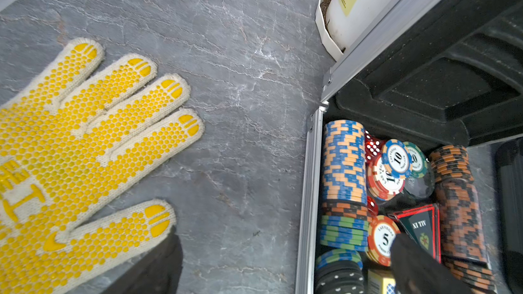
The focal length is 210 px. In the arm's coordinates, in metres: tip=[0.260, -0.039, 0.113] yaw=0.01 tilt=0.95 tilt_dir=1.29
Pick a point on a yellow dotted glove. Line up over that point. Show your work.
Yellow dotted glove: at (57, 153)
Where the gripper would land: (237, 239)
Error right in the picture ≈ -0.137 m
Error up in the picture ≈ 0.055 m
Picture right, in the arm's axes = (cos(yaw), sin(yaw)) = (cos(0.01), sin(0.01)) = (1.000, 0.010)
Picture up, in the arm's axes = (-sin(yaw), cos(yaw)) = (-0.010, 1.000)
Move = error right * picture right + error up * picture up = -0.137 * (1.000, 0.010) + 0.055 * (-0.010, 1.000) = (-0.138, 0.054) m
Target = tip + move = (0.260, -0.039) + (-0.138, 0.054) = (0.122, 0.015) m
Distance to move = sqrt((-0.138)^2 + 0.054^2) = 0.148 m
Lined up before the move (within 0.02 m)? 0.148 >= 0.02, so no
